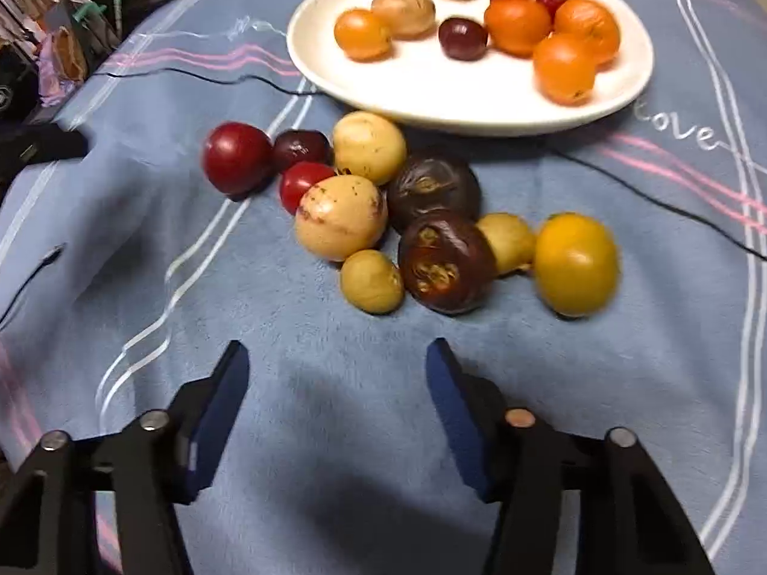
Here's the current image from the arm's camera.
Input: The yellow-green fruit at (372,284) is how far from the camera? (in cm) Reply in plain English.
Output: In camera coordinates, the yellow-green fruit at (372,284) has a depth of 15 cm.
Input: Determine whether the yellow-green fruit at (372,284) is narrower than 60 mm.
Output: yes
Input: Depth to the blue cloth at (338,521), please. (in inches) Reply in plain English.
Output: In camera coordinates, the blue cloth at (338,521) has a depth of 5 in.
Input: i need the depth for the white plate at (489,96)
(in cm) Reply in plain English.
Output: The white plate at (489,96) is at a depth of 19 cm.
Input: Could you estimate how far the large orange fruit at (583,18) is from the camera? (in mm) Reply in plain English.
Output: The range from the camera to the large orange fruit at (583,18) is 153 mm.
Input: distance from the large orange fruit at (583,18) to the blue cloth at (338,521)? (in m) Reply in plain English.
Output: The blue cloth at (338,521) lies at a distance from the large orange fruit at (583,18) of about 0.29 m.
